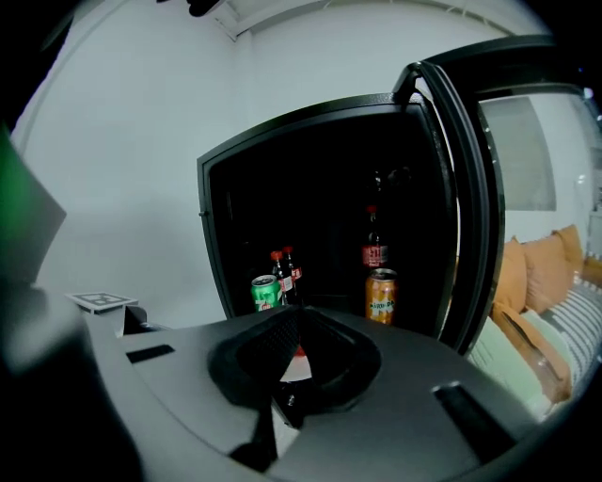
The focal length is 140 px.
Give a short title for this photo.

Gripper facing an open mini fridge

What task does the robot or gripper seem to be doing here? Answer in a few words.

Taking drinks from or putting them in a small fridge

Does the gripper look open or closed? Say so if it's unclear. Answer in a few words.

Unclear from this view

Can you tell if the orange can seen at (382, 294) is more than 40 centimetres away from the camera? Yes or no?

no

